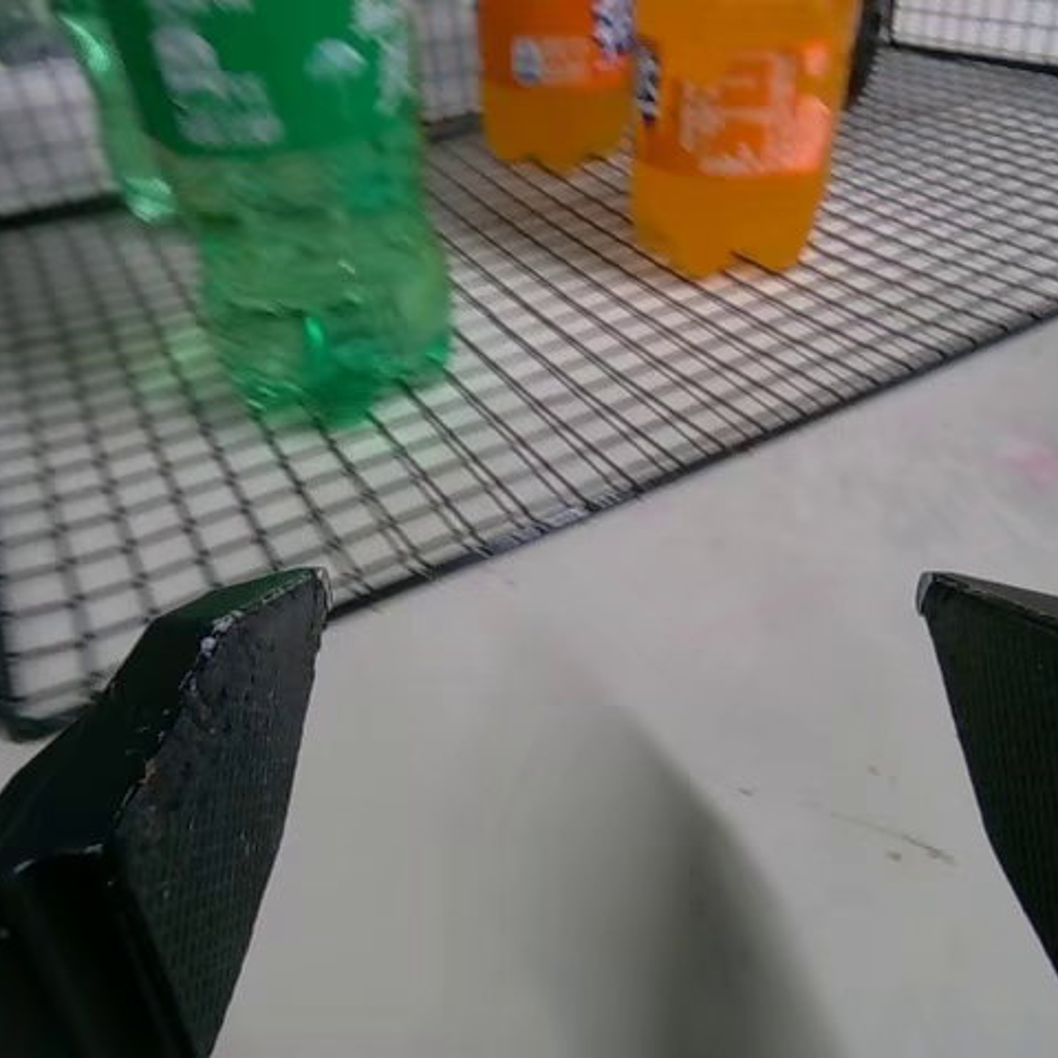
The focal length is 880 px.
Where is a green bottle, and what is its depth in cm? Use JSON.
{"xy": [281, 111], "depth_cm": 16.4}
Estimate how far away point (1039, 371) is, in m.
0.22
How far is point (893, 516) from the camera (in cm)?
18.0
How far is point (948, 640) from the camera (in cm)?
9.7
